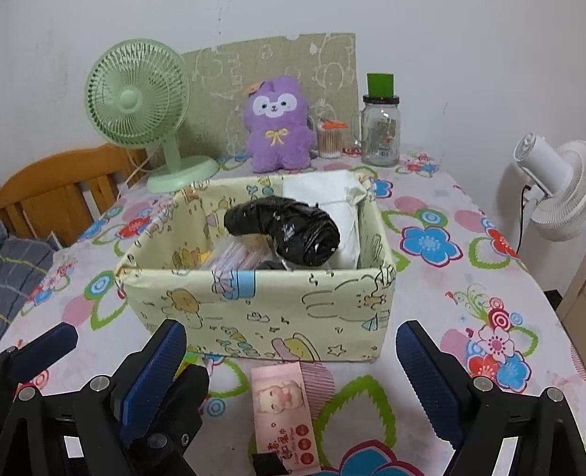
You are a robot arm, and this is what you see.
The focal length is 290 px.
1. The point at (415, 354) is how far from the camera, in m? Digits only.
0.094
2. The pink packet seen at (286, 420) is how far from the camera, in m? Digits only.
0.173
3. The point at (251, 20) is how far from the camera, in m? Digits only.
0.517
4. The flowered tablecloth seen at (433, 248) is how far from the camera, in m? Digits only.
0.329
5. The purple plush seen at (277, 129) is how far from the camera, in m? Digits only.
0.546
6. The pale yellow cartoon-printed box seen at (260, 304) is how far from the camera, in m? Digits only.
0.178
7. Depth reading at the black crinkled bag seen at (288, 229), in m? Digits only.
0.208
